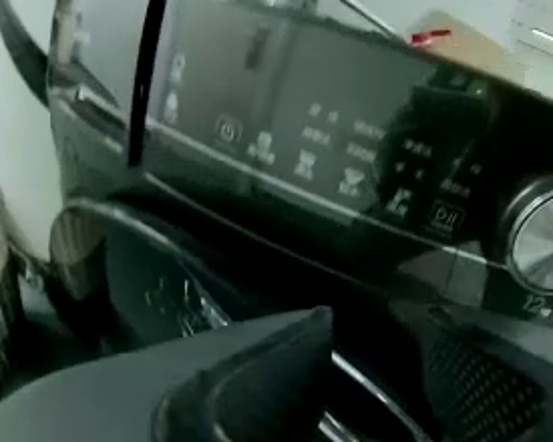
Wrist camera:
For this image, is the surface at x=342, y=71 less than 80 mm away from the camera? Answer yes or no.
No
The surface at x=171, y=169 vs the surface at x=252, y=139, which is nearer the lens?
Closer: the surface at x=252, y=139
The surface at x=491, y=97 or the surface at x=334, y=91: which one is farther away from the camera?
It would be the surface at x=334, y=91.
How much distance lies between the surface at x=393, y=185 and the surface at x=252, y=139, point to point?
~86 mm
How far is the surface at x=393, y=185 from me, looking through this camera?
Somewhere near 149 mm.
